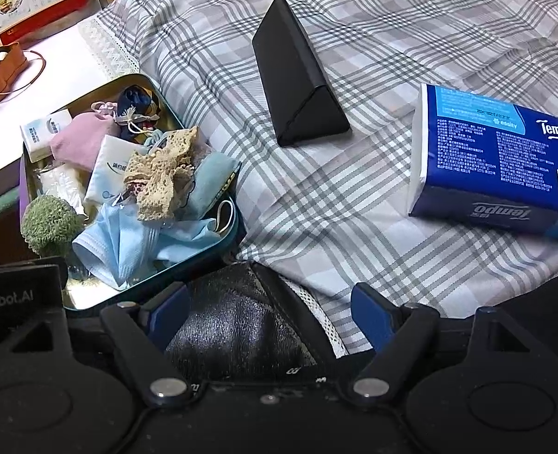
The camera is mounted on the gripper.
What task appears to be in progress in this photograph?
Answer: The gripper appears to be positioned for handling or sorting small household items on a cloth-covered surface.
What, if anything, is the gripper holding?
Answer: Nothing appears to be held.
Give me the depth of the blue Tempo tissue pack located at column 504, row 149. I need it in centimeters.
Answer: 20.2cm
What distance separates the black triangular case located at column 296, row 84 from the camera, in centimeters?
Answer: 26.9cm
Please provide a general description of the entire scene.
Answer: A grey and white plaid cloth covers most of the surface, upon which rest a black triangular case and a blue Tempo tissue pack. At the left is an open tin filled with assorted small items, including a light blue face mask, small pouches and a green bumpy ball-like object. Black gripper parts with blue sections are visible along the lower edge.
